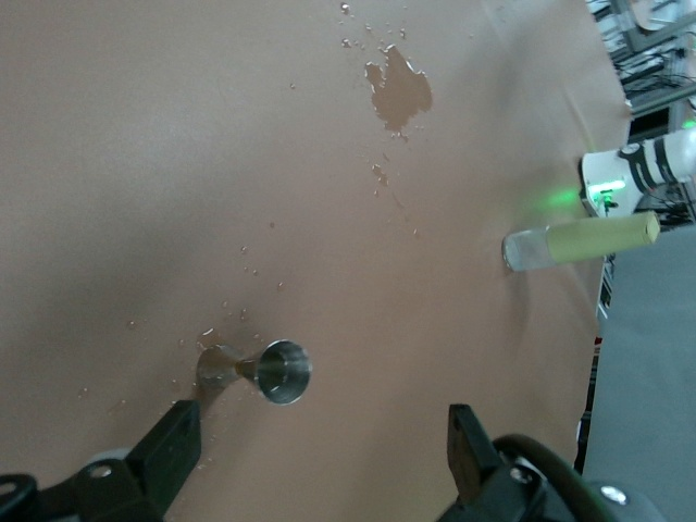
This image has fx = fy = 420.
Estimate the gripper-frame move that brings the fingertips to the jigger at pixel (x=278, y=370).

Left by 45 millimetres, down by 30 millimetres, forward by 152 millimetres

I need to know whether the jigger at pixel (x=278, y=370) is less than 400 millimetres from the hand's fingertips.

Yes

